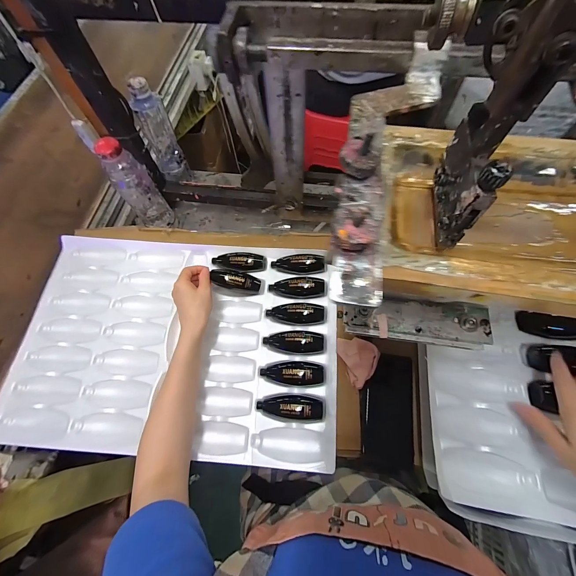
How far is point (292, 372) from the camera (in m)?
0.42
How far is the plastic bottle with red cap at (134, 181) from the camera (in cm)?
52.9
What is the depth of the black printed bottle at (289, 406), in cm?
41.8
